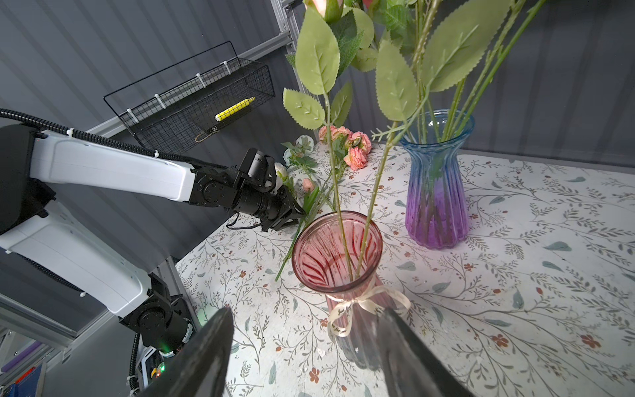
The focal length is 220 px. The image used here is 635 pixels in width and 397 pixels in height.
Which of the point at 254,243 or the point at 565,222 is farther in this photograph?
the point at 254,243

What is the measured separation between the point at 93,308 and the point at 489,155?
1.124m

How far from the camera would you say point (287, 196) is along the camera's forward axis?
508 mm

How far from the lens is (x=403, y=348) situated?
7.1 centimetres

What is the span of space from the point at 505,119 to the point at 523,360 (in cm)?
46.8

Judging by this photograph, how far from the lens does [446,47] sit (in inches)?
6.33

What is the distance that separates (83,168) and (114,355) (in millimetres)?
460

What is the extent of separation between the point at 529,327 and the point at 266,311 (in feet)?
1.365

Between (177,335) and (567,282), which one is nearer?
(567,282)

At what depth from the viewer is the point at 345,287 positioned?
0.199 metres

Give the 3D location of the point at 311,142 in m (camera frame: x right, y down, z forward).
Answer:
(0.021, -0.192, 0.888)

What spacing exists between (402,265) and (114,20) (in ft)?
2.666

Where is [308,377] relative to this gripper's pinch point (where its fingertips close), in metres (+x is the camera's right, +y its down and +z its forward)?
(0.005, 0.217, 0.251)

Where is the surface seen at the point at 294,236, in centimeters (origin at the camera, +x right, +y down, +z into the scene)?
(-2.9, 10.5, 57.9)

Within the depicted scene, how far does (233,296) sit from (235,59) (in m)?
0.631

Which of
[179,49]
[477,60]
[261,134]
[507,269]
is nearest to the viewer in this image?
[477,60]

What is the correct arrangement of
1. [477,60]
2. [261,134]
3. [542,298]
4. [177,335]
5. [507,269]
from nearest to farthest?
1. [477,60]
2. [542,298]
3. [507,269]
4. [177,335]
5. [261,134]

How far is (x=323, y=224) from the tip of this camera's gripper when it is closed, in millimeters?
181

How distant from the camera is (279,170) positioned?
78.5 centimetres

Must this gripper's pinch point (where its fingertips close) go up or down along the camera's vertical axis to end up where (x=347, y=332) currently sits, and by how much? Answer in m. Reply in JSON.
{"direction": "down", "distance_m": 0.099}

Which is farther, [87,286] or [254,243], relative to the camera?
[254,243]

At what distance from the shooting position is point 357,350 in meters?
0.282

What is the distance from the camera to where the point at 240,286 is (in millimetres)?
523

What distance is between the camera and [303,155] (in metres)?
0.869

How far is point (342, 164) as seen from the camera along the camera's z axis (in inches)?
28.56

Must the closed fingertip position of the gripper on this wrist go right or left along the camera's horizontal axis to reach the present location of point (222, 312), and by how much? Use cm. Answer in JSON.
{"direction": "left", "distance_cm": 3.2}

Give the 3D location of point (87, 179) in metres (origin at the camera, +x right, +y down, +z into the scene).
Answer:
(-0.295, -0.018, 0.300)
